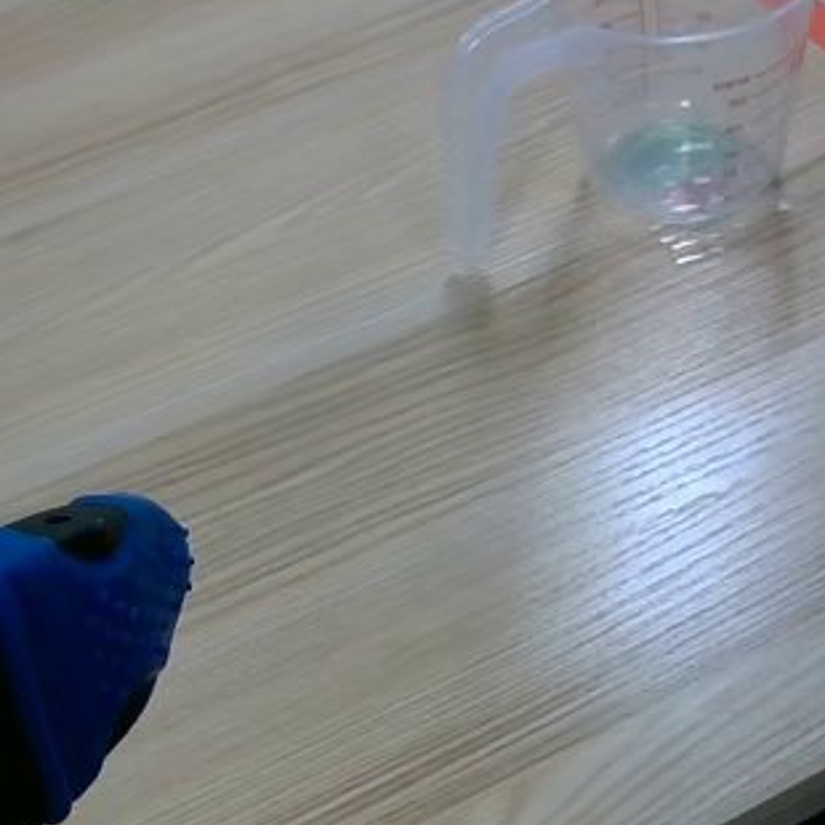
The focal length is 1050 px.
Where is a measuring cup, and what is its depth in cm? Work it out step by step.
Position in the image: (679, 59)
Endpoints: (451, 75), (794, 75)
Apparent size = 794 - 451 = 343 px
Physical size ≈ 11.0 cm
Depth = focal length × physical size / apparent size = 1050 × 11.0 / 343 = 33.7 cm
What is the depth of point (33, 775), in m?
0.09
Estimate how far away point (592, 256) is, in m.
0.38
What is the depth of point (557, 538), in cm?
31.8
